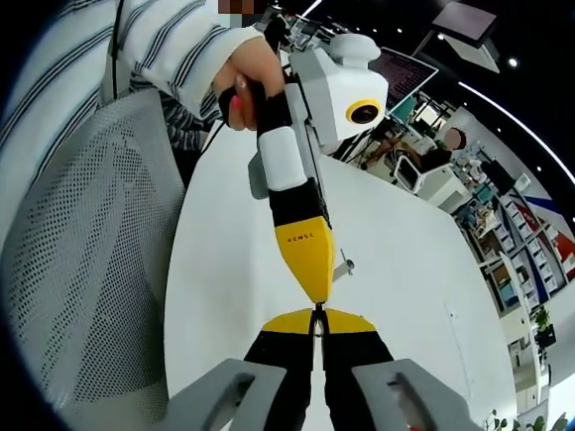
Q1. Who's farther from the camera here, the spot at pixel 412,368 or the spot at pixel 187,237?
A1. spot at pixel 187,237

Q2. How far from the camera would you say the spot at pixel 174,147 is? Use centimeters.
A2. 60.3

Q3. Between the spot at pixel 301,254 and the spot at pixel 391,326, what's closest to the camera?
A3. spot at pixel 301,254

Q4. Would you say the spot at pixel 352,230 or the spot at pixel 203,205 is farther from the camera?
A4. spot at pixel 352,230

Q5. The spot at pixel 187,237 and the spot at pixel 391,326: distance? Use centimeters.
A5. 33.4

